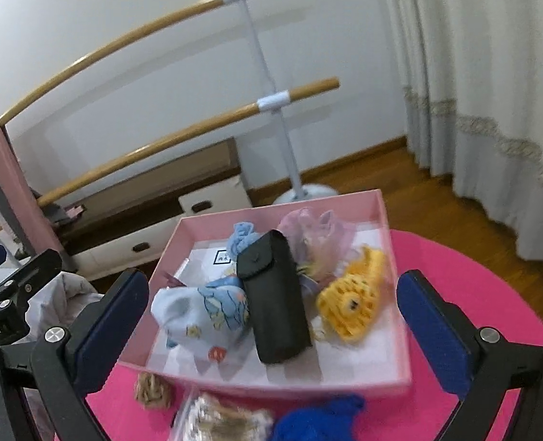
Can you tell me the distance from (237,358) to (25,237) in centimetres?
156.2

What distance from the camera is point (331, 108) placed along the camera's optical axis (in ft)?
4.869

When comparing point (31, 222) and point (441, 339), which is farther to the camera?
point (31, 222)

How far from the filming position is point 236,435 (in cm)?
20.0

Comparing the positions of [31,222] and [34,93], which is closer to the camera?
[34,93]

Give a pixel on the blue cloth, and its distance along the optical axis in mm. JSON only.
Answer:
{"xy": [318, 430], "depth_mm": 178}

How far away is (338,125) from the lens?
1.554m

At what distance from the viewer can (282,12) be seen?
1130 mm

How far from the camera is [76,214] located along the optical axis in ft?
4.530

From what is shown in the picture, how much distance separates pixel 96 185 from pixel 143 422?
1.568 meters

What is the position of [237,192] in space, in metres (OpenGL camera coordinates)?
(-0.154, 0.123, -1.321)

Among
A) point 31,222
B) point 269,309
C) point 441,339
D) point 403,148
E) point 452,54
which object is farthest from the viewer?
point 403,148

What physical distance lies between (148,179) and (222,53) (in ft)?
2.390

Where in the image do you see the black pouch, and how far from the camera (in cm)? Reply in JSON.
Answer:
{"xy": [275, 306], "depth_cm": 27.1}

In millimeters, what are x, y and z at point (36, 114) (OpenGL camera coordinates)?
(-1269, 530, -1141)

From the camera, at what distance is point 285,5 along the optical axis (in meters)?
1.111

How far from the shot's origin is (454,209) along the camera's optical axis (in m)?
1.240

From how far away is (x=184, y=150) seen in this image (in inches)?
58.30

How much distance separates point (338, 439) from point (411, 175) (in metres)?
1.592
